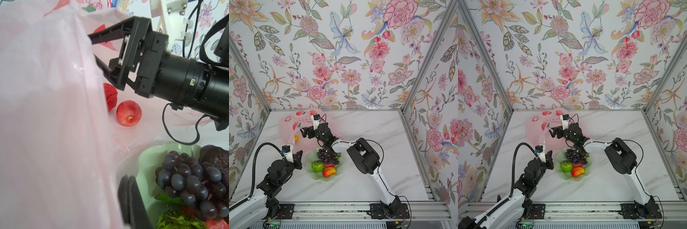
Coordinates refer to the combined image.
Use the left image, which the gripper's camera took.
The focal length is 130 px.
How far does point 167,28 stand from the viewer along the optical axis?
0.515ft

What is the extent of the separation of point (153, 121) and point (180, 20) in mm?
241

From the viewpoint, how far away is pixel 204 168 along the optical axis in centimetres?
17.2

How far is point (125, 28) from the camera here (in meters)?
0.13

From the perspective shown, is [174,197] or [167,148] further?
[167,148]

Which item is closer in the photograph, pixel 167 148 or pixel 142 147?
pixel 167 148

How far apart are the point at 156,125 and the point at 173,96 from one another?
0.687 ft

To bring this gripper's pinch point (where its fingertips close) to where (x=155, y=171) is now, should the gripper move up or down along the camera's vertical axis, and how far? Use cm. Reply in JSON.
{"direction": "down", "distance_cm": 3.7}

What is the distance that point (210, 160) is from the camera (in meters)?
0.19

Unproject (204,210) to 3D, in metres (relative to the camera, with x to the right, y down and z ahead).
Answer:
(0.110, 0.110, 0.148)

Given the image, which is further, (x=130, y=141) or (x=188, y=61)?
(x=130, y=141)

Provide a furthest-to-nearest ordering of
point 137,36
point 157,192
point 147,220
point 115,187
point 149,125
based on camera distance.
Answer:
point 149,125
point 157,192
point 115,187
point 137,36
point 147,220

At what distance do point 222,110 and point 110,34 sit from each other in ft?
0.49

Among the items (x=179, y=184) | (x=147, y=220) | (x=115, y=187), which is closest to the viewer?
(x=147, y=220)

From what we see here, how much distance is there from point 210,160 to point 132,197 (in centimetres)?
18.5

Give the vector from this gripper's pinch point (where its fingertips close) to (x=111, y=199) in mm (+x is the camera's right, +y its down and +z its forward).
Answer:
(-12, 27, 31)

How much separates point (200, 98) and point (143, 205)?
0.12 metres

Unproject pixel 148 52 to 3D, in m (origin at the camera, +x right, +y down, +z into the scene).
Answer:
(0.036, -0.062, 0.131)

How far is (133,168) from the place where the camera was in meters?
0.25

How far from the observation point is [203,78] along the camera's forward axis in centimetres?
13.2

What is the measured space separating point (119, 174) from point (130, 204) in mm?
183

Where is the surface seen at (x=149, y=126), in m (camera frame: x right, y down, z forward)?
(0.094, 0.031, 0.340)

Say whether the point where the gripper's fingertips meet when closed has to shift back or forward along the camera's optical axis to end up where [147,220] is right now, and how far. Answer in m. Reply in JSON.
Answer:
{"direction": "back", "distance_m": 0.037}

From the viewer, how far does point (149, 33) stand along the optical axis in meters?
0.13

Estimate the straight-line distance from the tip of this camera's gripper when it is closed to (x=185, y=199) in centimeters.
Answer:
11.3

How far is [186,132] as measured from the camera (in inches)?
13.91

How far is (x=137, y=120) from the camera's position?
305 mm
